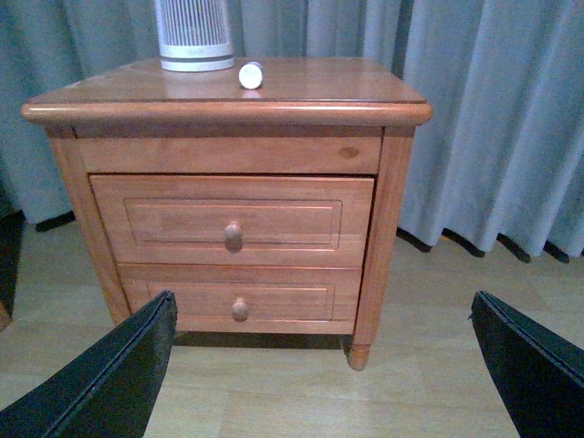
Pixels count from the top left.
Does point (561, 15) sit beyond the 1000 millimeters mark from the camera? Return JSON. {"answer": false}
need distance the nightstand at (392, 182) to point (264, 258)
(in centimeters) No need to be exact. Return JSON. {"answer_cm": 22}
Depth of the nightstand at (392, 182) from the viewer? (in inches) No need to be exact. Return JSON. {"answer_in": 18}
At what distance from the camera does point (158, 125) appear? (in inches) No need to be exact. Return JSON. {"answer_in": 17}
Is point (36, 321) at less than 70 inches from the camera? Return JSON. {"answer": true}
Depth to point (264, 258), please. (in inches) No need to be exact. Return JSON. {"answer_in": 22}
